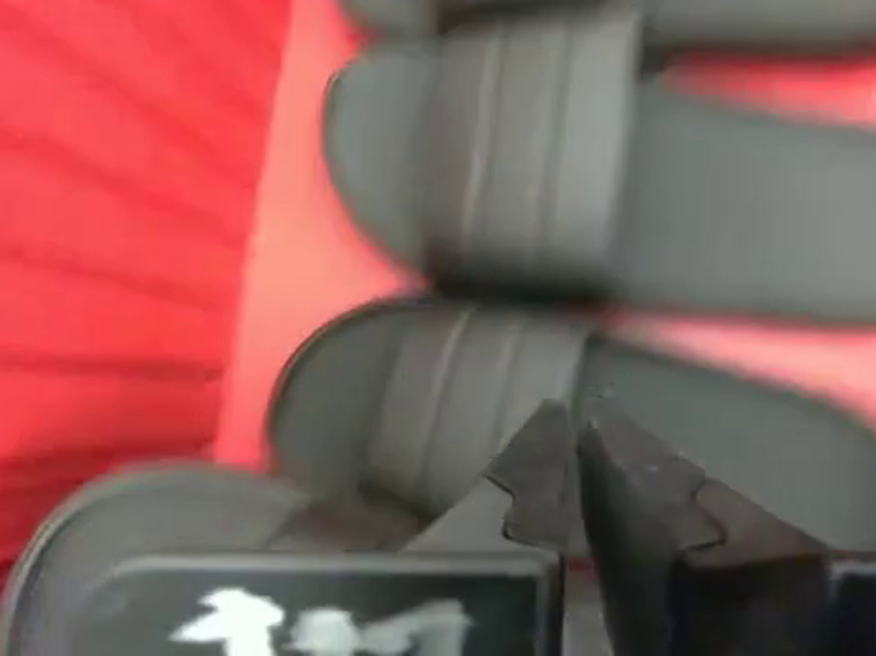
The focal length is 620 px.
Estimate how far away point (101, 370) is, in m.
0.221
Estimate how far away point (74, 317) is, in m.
0.208
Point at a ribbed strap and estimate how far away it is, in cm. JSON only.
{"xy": [528, 141], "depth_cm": 23.9}
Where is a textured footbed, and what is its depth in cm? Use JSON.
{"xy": [804, 220], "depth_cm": 25.1}
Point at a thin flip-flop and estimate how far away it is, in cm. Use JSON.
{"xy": [543, 179], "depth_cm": 23.7}
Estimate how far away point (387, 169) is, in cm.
28.1
